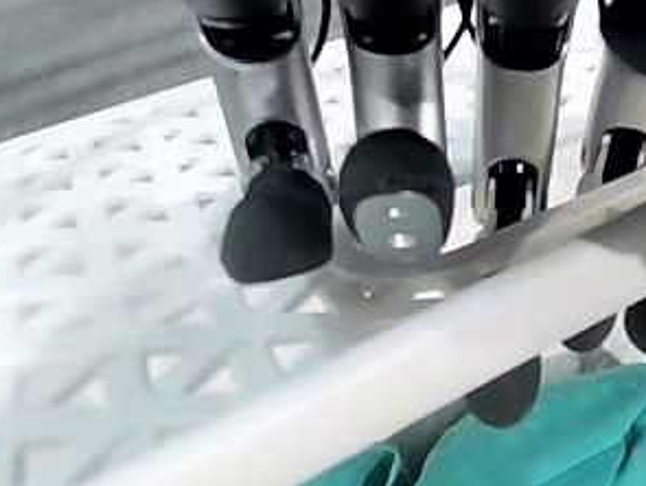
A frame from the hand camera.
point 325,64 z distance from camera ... 0.201 m
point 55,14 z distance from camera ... 0.662 m
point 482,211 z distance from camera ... 0.135 m
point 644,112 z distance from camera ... 0.110 m
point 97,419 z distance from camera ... 0.101 m
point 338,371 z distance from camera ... 0.085 m
